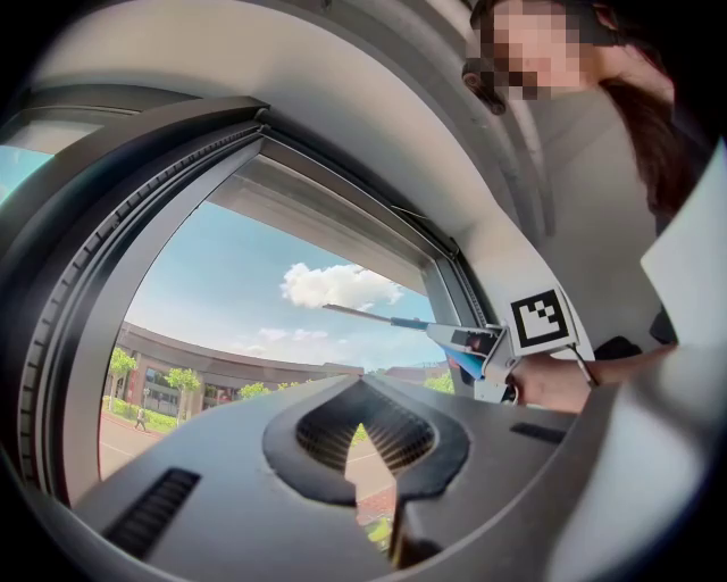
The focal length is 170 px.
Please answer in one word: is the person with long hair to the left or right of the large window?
Right

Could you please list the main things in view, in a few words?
Window, gripper, person, square marker, cloud, trees, building

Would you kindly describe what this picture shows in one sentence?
A fisheye view shows a gripper in front of a window, with a person holding a tool on the right and a curved building, trees and a blue sky outside.

By what amount is the spot at (x=239, y=186) deeper than the spot at (x=303, y=396)? No need to be exact. Write numbers in words.
Two hundred seventy-four millimetres.

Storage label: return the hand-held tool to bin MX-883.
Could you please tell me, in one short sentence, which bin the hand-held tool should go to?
The hand-held tool should go to bin MX-883.

